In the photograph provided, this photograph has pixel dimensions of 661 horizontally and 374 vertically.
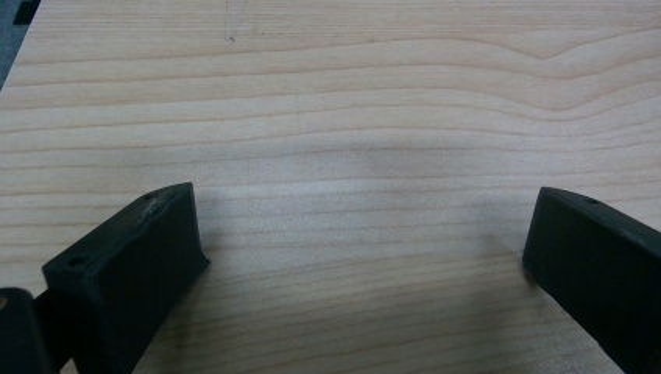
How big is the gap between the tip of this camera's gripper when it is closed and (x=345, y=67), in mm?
52

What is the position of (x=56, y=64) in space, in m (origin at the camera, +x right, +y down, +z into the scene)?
(-0.102, -0.046, 0.125)

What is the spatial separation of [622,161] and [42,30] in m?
0.216

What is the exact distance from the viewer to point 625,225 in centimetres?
6.1

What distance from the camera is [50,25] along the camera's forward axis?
0.133 meters

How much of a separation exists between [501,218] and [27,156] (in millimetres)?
152

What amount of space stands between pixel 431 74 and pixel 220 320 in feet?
0.353

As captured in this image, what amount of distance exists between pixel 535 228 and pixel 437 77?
0.067 metres

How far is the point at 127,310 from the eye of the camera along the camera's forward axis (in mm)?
58

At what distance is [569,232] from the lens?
69mm

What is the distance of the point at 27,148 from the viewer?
11.1 cm

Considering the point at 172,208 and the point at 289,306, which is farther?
the point at 289,306

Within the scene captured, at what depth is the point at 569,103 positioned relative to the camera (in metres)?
0.119

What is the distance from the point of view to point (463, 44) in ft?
0.428

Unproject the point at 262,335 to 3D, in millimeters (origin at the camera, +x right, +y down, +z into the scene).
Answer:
(-17, 39, 88)

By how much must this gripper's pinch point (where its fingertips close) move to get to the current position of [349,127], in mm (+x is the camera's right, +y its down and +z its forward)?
(-4, -27, 2)

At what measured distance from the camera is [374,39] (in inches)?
5.16

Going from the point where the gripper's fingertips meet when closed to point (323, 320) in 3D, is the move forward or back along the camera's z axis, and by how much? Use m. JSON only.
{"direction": "back", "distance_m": 0.023}

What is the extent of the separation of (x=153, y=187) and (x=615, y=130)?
154 millimetres

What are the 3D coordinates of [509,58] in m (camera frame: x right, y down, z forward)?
(0.068, -0.049, 0.127)

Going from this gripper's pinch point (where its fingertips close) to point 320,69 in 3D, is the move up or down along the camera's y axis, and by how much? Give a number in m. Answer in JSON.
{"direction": "up", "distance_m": 0.050}

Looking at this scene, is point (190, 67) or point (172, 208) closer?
point (172, 208)

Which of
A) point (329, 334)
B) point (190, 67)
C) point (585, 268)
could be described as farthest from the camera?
point (190, 67)

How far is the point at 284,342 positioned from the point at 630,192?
11.4cm

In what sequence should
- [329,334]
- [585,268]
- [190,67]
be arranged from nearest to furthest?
[585,268], [329,334], [190,67]

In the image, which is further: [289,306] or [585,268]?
[289,306]

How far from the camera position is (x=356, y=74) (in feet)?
0.407
